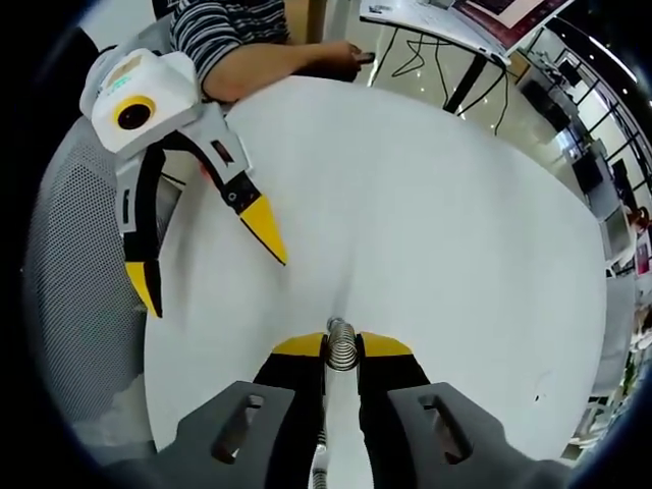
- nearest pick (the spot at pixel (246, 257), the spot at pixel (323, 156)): The spot at pixel (246, 257)
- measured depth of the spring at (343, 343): 11 cm
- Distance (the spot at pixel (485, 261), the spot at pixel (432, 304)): 10 cm
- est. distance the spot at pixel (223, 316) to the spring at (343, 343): 13 cm
